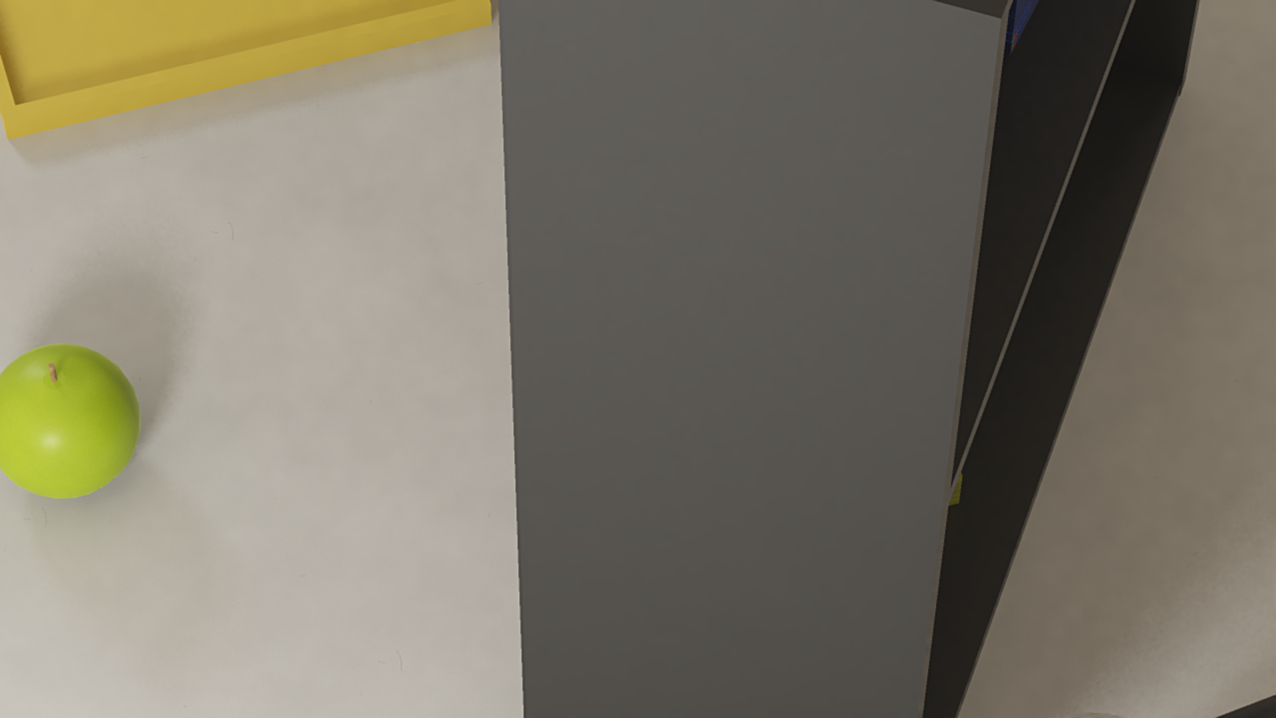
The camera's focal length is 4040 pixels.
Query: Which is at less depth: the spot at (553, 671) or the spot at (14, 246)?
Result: the spot at (553, 671)
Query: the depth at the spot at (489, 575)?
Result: ~1.68m
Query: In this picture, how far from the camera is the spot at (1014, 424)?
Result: ~1.71m
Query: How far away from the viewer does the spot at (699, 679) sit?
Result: ~1.51m
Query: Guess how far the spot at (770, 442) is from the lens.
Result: ~1.37m
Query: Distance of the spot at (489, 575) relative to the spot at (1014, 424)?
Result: ~0.23m
